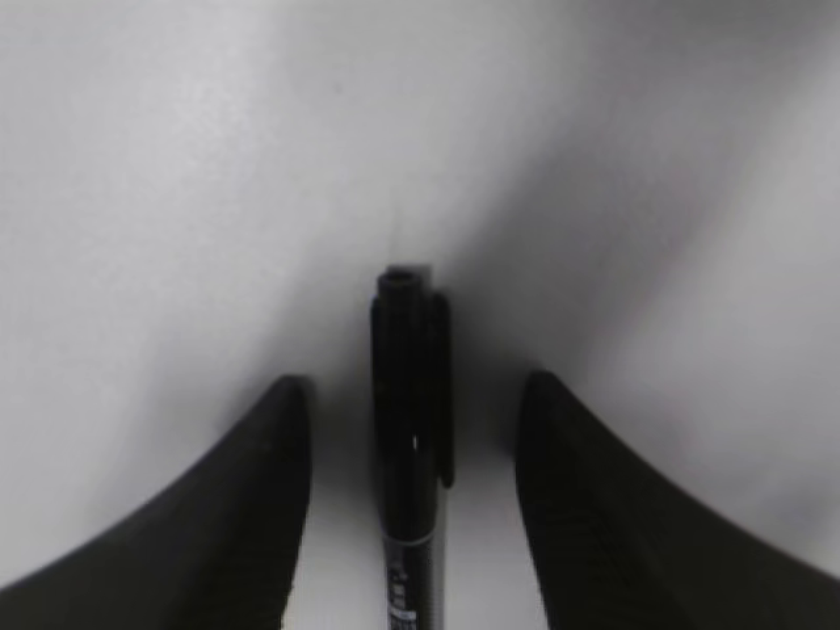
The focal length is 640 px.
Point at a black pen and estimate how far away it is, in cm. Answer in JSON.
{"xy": [410, 315], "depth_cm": 10.3}
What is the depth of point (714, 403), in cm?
11.5
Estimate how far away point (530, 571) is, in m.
0.13
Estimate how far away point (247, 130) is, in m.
0.10
